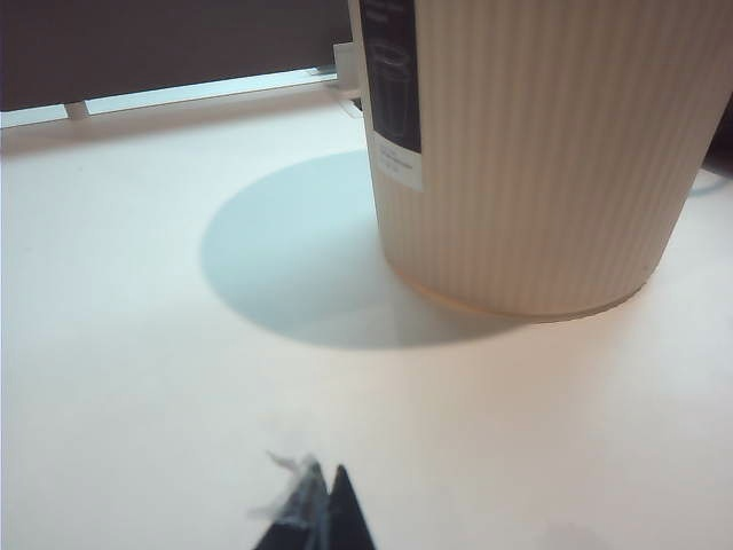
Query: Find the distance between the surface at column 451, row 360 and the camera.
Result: about 28.3 centimeters
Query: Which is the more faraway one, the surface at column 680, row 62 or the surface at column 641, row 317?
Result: the surface at column 641, row 317
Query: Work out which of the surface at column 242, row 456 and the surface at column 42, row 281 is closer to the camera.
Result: the surface at column 242, row 456
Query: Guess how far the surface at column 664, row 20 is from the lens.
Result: about 20.3 centimeters
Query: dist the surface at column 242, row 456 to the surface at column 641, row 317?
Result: about 23.3 centimeters
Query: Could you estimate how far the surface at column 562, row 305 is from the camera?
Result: about 29.9 centimeters
